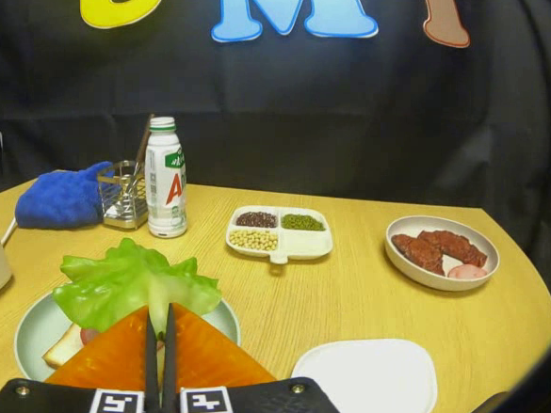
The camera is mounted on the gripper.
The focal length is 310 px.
The distance between the lens and the pale green round plate at column 34, row 330 is twenty centimetres.
The distance between the lens and the light wooden desk at column 362, row 307 is thirty-four centimetres.
The distance between the lens and the surface at column 237, row 214 is fifty-four centimetres.
